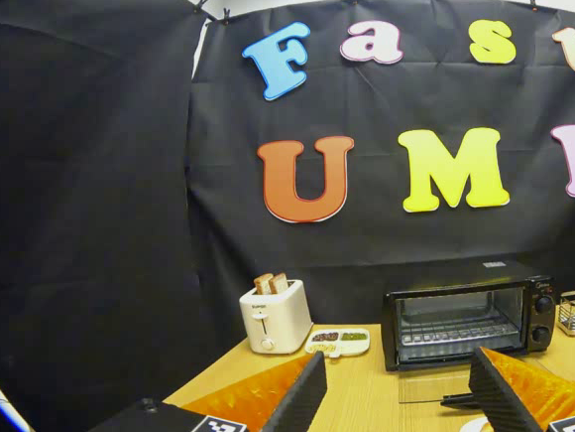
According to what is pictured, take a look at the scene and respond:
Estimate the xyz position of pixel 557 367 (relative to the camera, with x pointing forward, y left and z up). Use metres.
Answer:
(0.325, -0.417, -0.303)

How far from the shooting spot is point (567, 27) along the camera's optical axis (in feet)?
2.352

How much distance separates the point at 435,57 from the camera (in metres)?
0.910

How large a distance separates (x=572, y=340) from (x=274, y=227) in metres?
0.866

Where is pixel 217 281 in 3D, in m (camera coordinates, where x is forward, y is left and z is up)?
(1.021, 0.243, -0.237)

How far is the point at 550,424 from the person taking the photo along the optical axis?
0.150ft

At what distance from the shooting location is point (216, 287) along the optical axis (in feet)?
3.339

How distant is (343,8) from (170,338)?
57.02 inches

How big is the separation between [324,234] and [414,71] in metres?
0.703

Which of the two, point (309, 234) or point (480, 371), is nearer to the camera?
point (480, 371)

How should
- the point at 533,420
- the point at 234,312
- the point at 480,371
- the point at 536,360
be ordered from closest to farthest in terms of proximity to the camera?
the point at 533,420 < the point at 480,371 < the point at 536,360 < the point at 234,312

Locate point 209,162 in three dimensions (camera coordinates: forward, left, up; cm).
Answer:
(100.7, 26.3, 19.1)

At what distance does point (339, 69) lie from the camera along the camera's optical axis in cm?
99.5

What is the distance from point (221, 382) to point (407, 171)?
81.5 centimetres

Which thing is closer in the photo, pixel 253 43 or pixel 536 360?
pixel 536 360

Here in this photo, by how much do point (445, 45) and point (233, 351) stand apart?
50.59 inches

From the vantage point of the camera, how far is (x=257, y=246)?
993mm

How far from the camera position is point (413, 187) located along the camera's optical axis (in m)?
0.893

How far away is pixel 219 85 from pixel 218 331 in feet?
3.071

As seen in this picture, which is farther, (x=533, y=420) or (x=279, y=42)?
(x=279, y=42)

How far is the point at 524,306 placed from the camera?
0.421 m

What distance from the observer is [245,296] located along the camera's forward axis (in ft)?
2.232

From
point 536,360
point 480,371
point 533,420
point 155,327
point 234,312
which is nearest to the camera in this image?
point 533,420
